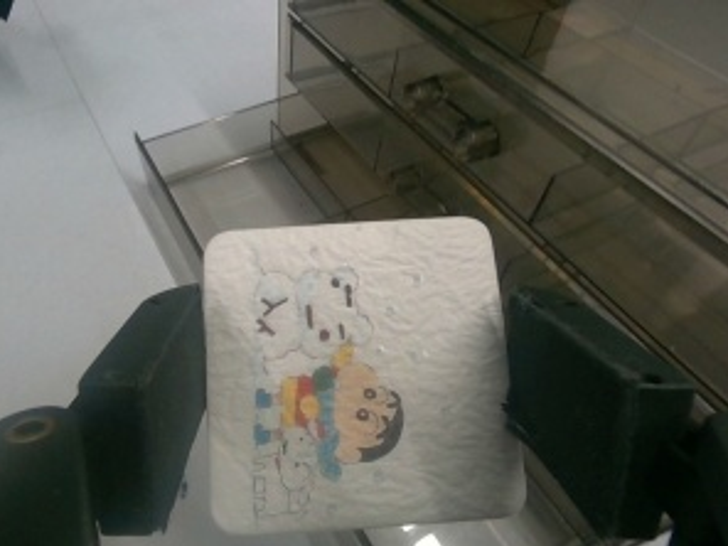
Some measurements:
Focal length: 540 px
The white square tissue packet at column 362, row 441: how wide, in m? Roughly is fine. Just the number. 0.05
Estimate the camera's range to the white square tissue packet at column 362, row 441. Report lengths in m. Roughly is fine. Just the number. 0.09
